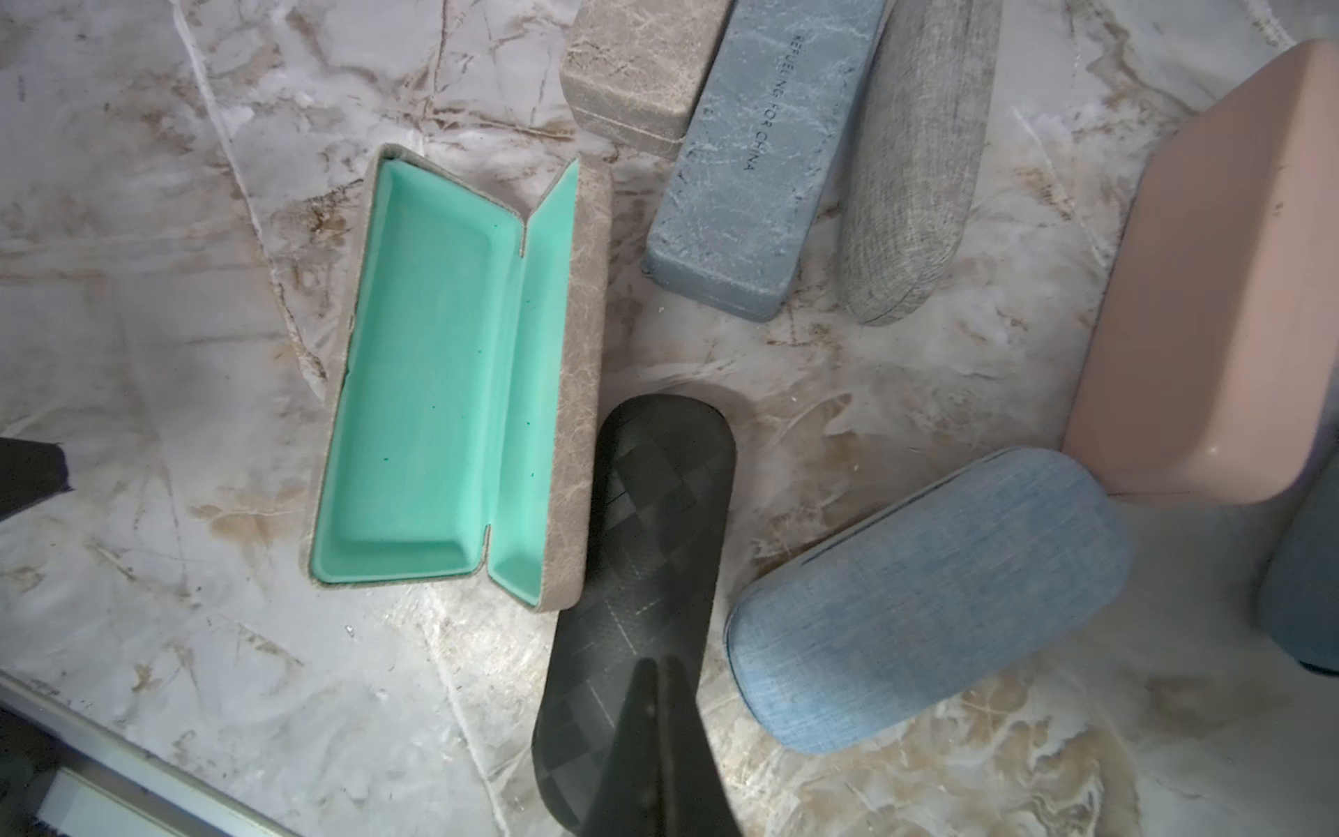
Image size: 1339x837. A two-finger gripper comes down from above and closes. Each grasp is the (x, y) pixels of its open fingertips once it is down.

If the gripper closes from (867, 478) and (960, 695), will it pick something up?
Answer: Yes

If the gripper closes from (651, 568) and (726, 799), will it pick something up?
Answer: No

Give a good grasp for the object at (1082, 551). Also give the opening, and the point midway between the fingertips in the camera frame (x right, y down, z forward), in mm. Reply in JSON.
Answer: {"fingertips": [[850, 485], [943, 706]], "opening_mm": 90, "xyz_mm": [100, 69, 199]}

